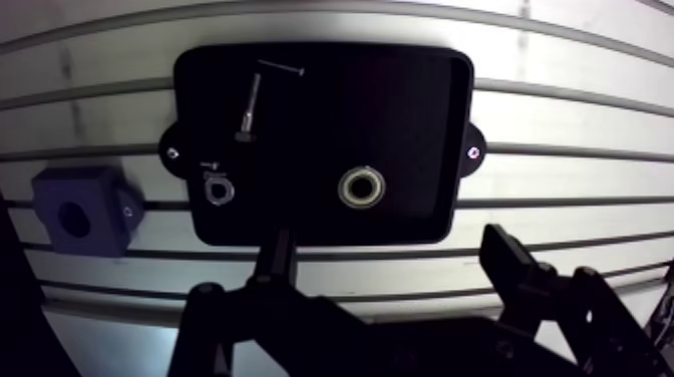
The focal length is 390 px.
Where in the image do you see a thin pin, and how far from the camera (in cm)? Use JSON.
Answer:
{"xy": [288, 68], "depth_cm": 24.1}

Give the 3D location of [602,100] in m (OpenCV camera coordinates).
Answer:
(0.245, -0.080, 0.265)

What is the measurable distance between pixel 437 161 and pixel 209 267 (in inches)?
8.35

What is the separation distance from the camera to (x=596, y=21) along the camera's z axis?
22.9 centimetres

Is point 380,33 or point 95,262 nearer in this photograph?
point 380,33

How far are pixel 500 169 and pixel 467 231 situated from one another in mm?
61

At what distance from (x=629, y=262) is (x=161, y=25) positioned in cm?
53.1

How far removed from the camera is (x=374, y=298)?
0.35 meters

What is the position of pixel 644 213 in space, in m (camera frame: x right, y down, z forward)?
(0.358, 0.023, 0.317)

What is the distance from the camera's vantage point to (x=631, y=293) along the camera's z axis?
1.186ft

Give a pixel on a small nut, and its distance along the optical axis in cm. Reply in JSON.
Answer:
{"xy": [218, 189], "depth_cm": 28.3}

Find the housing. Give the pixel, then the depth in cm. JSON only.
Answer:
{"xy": [78, 209], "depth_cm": 28.1}

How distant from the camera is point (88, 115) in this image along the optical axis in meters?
0.26

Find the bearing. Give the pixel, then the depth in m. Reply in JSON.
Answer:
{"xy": [361, 187], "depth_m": 0.283}

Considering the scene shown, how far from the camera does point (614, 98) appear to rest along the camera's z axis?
0.864ft

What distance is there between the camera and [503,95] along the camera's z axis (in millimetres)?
261

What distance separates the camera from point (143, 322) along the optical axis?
347 millimetres

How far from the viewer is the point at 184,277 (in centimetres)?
33.3

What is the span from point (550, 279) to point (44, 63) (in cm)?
35.2

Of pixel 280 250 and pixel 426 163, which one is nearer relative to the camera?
pixel 280 250

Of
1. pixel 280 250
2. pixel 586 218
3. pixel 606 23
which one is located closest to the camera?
pixel 280 250

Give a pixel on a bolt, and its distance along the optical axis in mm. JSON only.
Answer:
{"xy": [249, 118], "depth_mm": 250}
